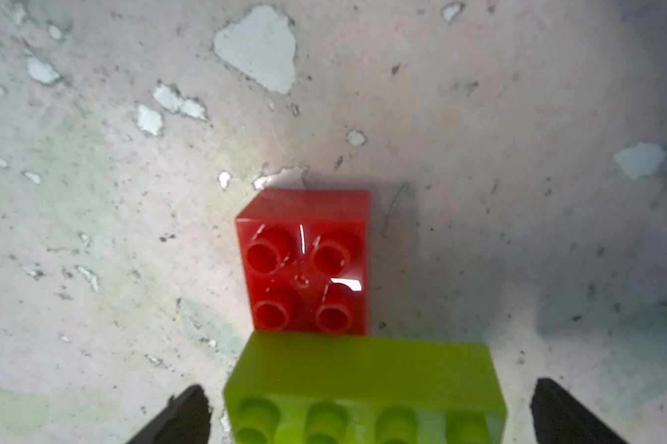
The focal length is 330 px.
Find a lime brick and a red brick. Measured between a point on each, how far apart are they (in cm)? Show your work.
Lime brick: pixel (365, 412), depth: about 7.8 cm
Red brick: pixel (306, 264), depth: about 8.4 cm
Gap across the image: about 3.4 cm
Depth gap = 8.4 - 7.8 = 0.6 cm
Total distance = sqrt(gap across the image^2 + depth gap^2) = sqrt(3.4^2 + 0.6^2) = 3.5 cm
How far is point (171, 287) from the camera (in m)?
0.114
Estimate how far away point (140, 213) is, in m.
0.104
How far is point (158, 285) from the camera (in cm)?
11.4
